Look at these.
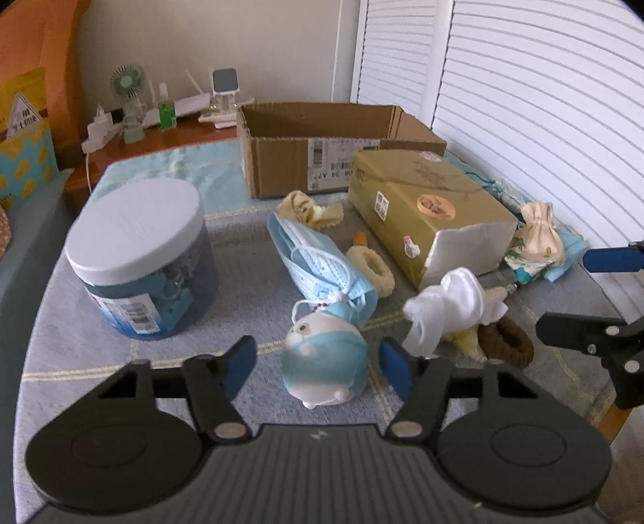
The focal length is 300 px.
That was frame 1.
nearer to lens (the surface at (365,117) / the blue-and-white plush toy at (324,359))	The blue-and-white plush toy at (324,359).
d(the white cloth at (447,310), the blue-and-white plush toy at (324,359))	3.2 inches.
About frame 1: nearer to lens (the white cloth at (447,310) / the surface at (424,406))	The surface at (424,406).
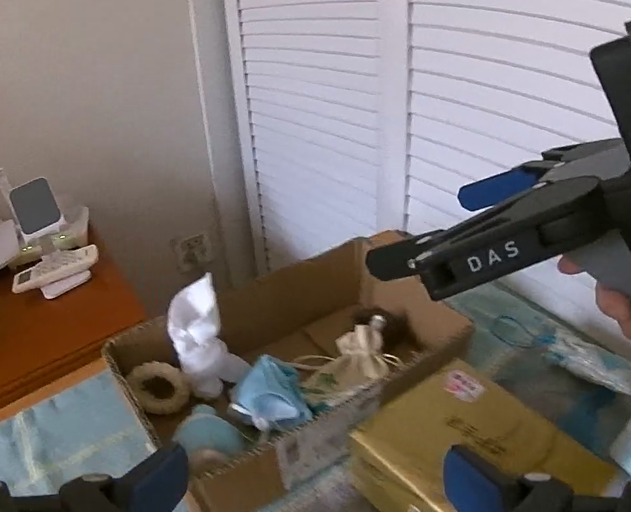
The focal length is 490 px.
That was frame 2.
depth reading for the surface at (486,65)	16.3 inches.
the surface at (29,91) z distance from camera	28.0 inches.
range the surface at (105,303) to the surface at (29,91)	17.3 inches.
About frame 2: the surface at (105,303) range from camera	23.2 inches.
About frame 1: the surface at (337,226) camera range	10.8 inches.
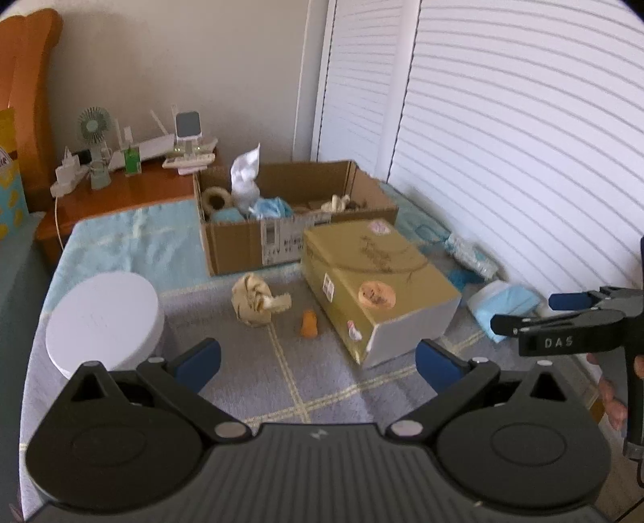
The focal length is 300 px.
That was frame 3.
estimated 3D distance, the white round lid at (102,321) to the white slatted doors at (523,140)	18.9 inches.
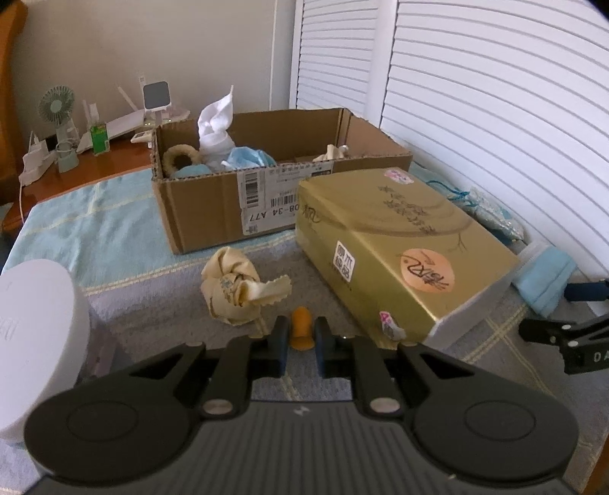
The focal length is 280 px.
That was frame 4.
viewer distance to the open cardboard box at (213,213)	7.8 inches.
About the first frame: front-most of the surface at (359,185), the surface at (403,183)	The surface at (403,183).
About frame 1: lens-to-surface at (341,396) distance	5.1 inches.
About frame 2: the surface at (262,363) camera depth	12.9 inches.
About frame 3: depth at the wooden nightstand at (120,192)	22.4 inches.
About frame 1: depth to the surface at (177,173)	13.6 inches.
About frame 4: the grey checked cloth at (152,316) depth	6.6 inches.
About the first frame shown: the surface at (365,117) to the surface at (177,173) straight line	10.7 inches.
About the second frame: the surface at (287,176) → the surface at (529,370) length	23.9 inches.
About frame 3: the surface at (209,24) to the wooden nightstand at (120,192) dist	22.7 inches.
